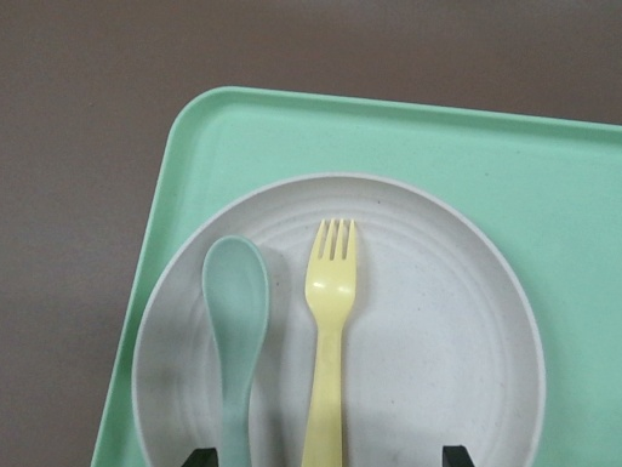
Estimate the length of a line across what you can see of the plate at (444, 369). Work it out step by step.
Actual size ≈ 18.9 cm
Opposite edges: (132, 377), (543, 377)
Size in the image = 543 − 132 = 411 px
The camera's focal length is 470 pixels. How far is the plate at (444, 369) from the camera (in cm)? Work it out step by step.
Depth = focal length × actual size ÷ size in the image = 470 × 18.9 ÷ 411 = 21.6 cm
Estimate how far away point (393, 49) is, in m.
0.259
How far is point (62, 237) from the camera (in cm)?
27.6
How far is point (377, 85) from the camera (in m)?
0.258
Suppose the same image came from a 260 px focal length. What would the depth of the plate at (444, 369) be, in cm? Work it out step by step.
Depth = focal length × actual size ÷ size in the image = 260 × 18.9 ÷ 411 = 12.0 cm
